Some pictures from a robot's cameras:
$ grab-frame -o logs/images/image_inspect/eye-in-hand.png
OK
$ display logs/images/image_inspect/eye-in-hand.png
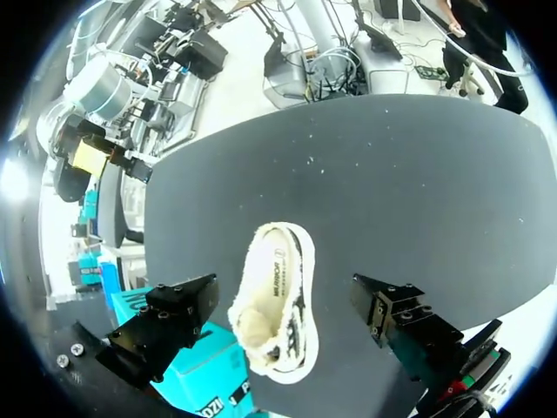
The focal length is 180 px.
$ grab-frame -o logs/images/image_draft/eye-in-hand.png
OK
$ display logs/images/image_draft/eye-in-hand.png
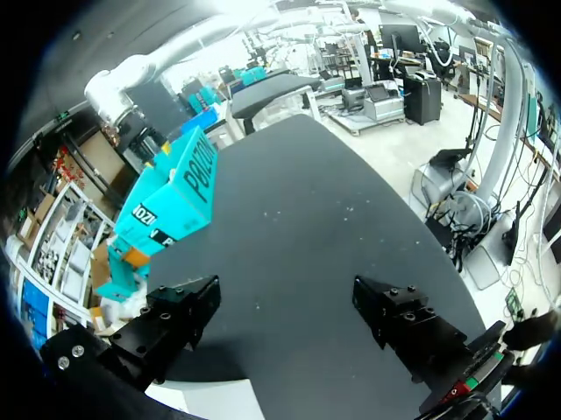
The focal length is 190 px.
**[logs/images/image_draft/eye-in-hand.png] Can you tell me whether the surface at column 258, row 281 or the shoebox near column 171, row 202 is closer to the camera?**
Should be the surface at column 258, row 281.

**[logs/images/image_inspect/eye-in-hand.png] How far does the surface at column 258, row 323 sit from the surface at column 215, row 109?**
Just about 175.6 centimeters.

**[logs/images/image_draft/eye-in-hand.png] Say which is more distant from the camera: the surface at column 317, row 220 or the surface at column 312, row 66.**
The surface at column 312, row 66 is more distant.

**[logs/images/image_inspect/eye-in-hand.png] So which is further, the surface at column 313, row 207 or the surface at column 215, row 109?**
The surface at column 215, row 109 lies farther out.

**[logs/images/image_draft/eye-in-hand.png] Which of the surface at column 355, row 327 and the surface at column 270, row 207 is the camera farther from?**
It would be the surface at column 270, row 207.

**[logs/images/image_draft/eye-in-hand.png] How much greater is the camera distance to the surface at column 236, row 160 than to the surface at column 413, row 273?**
Approximately 39.0 centimeters.

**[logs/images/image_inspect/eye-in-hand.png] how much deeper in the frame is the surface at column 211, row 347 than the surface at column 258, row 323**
Approximately 5.6 centimeters.

